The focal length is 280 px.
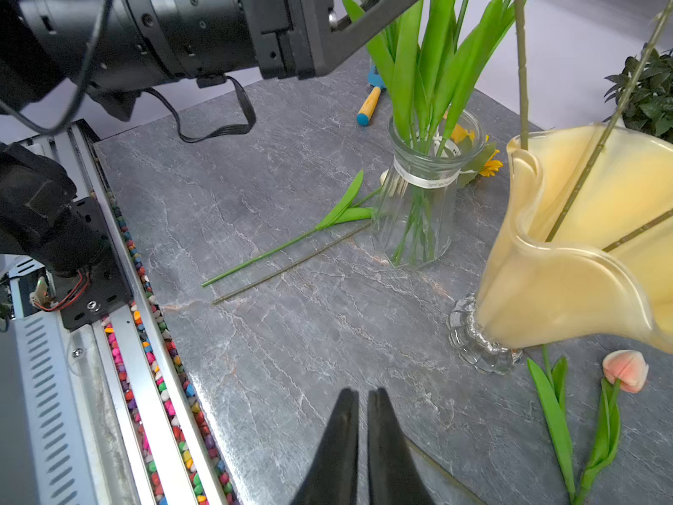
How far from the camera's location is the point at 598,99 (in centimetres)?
43.9

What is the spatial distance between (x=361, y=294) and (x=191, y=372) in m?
0.212

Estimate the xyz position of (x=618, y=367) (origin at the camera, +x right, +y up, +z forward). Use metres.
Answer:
(0.311, -0.119, 0.288)

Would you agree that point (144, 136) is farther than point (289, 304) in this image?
Yes

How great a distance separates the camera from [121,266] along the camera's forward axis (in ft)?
1.344

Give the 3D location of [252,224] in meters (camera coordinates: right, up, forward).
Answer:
(-0.124, 0.039, 0.438)

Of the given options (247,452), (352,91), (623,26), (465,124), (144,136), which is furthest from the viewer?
(352,91)

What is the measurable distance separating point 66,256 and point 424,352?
444 millimetres

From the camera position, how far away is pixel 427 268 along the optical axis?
38.4 centimetres

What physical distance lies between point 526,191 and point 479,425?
246 mm

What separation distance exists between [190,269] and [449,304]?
0.350m

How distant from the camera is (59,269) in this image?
0.380 meters

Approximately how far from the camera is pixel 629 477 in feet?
0.854

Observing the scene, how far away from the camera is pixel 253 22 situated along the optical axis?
5.09 inches

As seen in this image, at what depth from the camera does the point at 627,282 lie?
120 mm

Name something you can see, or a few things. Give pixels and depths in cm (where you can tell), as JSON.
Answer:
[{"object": "clear glass vase", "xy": [417, 209]}, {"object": "pale pink bud", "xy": [626, 369], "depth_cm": 28.3}]

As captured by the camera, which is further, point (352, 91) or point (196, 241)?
point (352, 91)

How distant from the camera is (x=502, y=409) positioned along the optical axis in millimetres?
296
